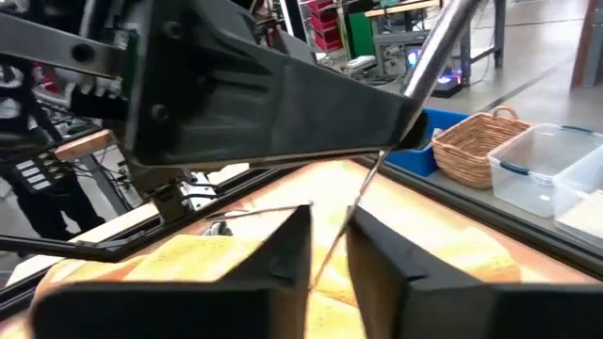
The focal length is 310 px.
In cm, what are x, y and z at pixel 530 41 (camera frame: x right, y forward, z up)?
(280.3, 368.9, 153.6)

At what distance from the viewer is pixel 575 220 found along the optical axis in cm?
132.2

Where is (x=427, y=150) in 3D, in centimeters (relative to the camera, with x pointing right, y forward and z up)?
(78.9, 190.0, 11.3)

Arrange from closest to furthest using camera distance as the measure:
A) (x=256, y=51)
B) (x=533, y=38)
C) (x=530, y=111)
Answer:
1. (x=256, y=51)
2. (x=530, y=111)
3. (x=533, y=38)

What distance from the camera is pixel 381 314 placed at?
8.3 cm

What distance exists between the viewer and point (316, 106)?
0.09 meters

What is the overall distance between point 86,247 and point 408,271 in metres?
0.65

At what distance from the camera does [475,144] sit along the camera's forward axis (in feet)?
6.59

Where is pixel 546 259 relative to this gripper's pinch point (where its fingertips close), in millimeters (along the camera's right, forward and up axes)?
(267, 232, -84)

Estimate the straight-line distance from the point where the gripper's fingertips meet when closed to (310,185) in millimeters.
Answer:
514

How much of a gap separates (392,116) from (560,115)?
2.82 meters

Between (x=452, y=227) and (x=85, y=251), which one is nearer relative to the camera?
(x=452, y=227)

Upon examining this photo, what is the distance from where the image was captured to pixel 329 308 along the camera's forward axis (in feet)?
1.07

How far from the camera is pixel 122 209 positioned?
185.0 cm

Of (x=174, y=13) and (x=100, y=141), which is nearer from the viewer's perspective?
(x=174, y=13)

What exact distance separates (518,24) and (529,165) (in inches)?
136.11

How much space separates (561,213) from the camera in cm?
137.4

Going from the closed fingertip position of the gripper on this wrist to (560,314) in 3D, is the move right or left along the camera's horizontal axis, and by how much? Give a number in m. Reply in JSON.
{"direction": "right", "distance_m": 0.019}

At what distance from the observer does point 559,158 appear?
1.57m

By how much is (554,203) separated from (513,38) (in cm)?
361.2

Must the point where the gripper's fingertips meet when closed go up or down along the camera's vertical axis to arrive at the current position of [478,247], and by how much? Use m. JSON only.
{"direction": "down", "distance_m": 0.064}

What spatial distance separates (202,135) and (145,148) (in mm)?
18

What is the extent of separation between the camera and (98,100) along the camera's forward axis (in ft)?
0.33

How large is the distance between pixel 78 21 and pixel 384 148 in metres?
0.10

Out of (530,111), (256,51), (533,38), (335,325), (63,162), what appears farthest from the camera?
(533,38)

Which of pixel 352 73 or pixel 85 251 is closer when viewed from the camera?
pixel 85 251

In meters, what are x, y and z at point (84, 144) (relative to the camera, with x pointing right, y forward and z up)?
(-1.224, 1.726, 0.135)
